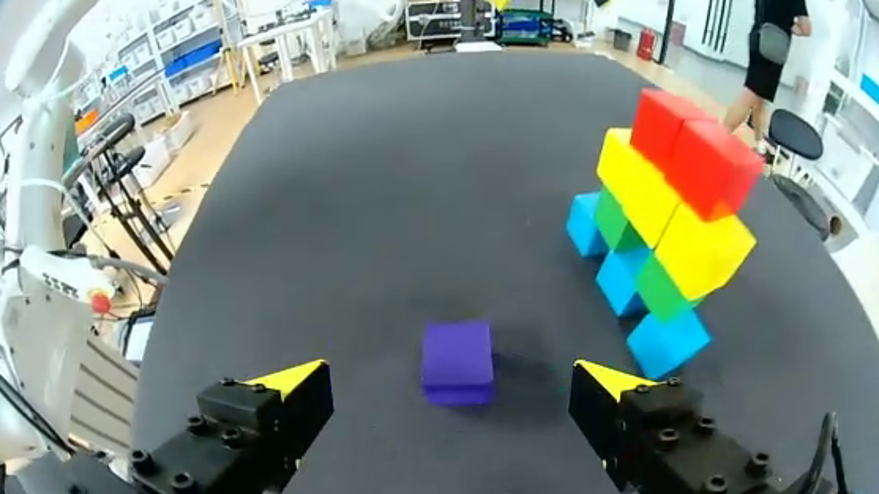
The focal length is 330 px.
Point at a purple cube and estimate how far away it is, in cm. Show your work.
Location: (455, 362)
Edge pixels: (420, 363), (493, 363)
Size in pixels = 493 - 420 = 73 px
Real size: about 3.1 cm
Depth = focal length * real size / size in pixels = 330 * 3.1 / 73 = 14.0 cm
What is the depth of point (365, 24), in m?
3.205
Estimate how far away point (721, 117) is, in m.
2.398
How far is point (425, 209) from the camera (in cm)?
24.6
